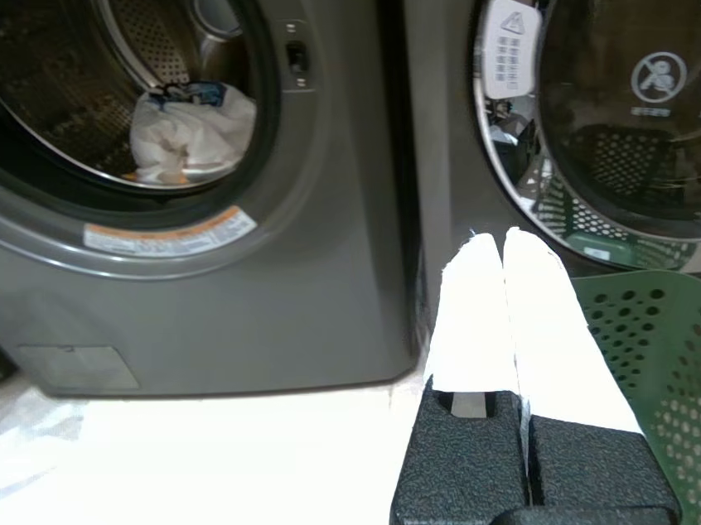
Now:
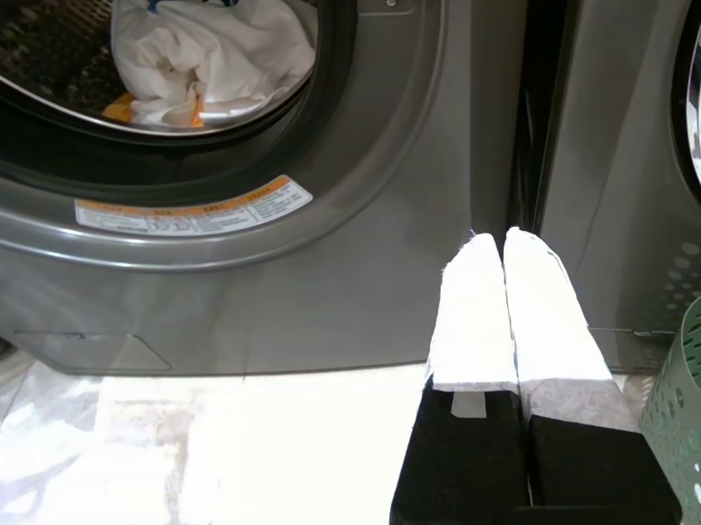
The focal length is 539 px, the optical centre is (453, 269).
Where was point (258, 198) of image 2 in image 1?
[216, 225]
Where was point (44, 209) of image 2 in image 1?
[62, 232]
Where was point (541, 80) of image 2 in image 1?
[406, 136]
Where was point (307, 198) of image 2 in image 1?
[252, 225]
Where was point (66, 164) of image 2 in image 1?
[84, 201]
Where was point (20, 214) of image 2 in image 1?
[44, 235]
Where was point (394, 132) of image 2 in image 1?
[307, 170]
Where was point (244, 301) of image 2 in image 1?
[202, 313]
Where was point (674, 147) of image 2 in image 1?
[486, 171]
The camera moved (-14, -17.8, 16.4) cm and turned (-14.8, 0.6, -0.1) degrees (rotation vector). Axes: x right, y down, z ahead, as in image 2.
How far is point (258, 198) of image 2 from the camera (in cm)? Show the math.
Match in image 1: (216, 225)
Lens distortion: small
With the camera's turn undone = (216, 225) rotated by (14.8, -0.6, 0.1) degrees = (196, 77)
Shift in y = 77 - 198 = -121 px
Pixels from centre = 77 - 269 = -192 px
Depth = (focal length * move down - pixels from centre * move ahead) / shift = (539 * (-17.8) - (-192) * 16.4) / (-121) = (-9594.2 - (-3148.8)) / (-121) = -6445.4 / (-121) = 53.3 cm
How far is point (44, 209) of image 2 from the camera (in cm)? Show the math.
Match in image 1: (62, 232)
Lens distortion: small
With the camera's turn undone = (62, 232) rotated by (14.8, -0.6, 0.1) degrees = (32, 85)
Shift in y = 85 - 209 = -124 px
Pixels from centre = 85 - 269 = -184 px
Depth = (focal length * move down - pixels from centre * move ahead) / shift = (539 * (-17.8) - (-184) * 16.4) / (-124) = (-9594.2 - (-3017.6)) / (-124) = -6576.6 / (-124) = 53.0 cm
